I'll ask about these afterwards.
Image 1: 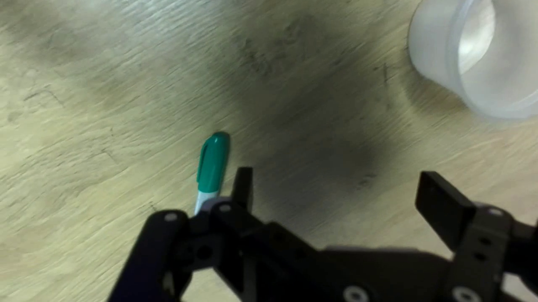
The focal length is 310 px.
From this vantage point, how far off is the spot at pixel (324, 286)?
From where the picture was taken, the spot at pixel (324, 286) is about 7.2 cm away.
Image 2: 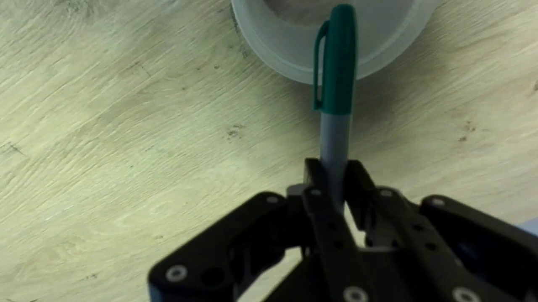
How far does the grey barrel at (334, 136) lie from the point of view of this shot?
In camera coordinates, the grey barrel at (334, 136) has a depth of 15.3 cm.
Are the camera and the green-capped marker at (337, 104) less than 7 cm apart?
no
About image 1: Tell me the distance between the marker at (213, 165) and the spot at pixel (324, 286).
The estimated distance from the spot at pixel (324, 286) to the marker at (213, 165) is 20.0 cm.
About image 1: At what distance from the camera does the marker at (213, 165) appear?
The camera's distance to the marker at (213, 165) comes out to 26.1 cm.
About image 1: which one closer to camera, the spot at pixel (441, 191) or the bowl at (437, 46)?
Out of the spot at pixel (441, 191) and the bowl at (437, 46), closest to the camera is the spot at pixel (441, 191).
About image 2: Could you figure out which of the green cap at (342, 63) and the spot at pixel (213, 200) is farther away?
Of the green cap at (342, 63) and the spot at pixel (213, 200), the more distant from the viewpoint is the spot at pixel (213, 200).
